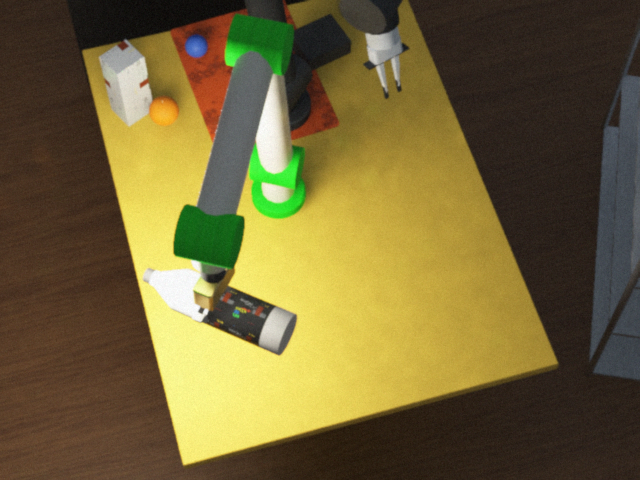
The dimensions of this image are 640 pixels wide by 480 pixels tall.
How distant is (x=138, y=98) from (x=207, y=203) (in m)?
0.852

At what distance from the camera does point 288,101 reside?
292.6cm

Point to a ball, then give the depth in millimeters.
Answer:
[196, 46], 3102 millimeters

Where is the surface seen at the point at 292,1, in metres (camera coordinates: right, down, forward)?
(-0.083, -0.722, 3.791)

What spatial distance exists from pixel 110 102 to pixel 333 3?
2.105 feet

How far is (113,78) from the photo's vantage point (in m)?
2.902

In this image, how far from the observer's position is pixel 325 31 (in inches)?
123.19

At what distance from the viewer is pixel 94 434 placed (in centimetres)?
330.6

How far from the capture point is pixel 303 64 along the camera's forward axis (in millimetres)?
2957

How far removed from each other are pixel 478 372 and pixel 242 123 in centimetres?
84.6

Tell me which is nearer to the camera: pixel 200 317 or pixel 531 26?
pixel 200 317

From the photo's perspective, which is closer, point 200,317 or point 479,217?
point 200,317

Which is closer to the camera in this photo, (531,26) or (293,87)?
(293,87)

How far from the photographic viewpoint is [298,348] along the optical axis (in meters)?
2.759

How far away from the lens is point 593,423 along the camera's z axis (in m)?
3.331

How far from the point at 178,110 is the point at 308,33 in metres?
0.387

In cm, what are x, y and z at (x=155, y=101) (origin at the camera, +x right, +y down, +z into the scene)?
(-39.5, -33.2, 300.6)

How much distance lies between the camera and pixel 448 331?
2782 mm
